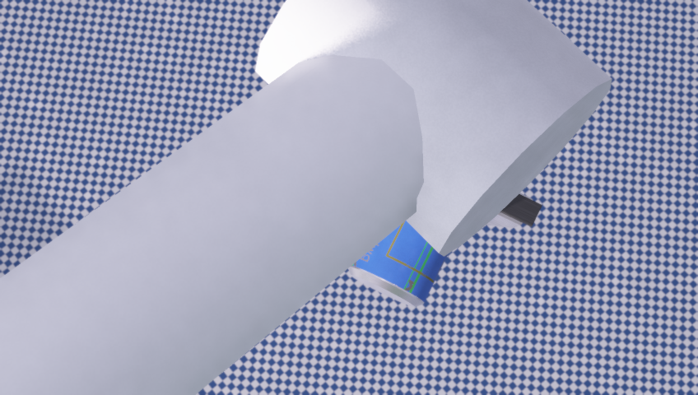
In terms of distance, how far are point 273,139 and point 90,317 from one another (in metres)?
0.093

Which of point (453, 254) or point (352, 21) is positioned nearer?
point (352, 21)

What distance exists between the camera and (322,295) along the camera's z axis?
1.901m

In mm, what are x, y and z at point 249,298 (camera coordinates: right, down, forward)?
(-35, 35, 460)

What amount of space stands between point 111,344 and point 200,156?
0.079m

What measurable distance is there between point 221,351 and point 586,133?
1567 millimetres

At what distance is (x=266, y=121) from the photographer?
48.1 centimetres

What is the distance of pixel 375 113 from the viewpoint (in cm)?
48.5

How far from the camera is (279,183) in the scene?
1.530 ft

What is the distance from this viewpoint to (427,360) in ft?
6.156

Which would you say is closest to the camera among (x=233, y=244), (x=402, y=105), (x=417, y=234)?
(x=233, y=244)

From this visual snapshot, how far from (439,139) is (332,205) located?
50 mm

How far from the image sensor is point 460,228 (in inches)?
20.20

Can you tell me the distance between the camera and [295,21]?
19.96 inches

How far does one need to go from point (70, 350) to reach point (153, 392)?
1.34 inches

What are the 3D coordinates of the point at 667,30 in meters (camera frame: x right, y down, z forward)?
(0.489, -0.258, 2.013)

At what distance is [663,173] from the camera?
76.85 inches

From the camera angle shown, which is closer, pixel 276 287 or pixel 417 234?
pixel 276 287

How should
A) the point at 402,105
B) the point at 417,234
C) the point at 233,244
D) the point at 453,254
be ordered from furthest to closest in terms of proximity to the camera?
the point at 453,254
the point at 417,234
the point at 402,105
the point at 233,244

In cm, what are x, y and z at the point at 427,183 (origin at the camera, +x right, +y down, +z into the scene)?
(3.0, -0.5, 49.9)

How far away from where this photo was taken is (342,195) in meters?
0.476
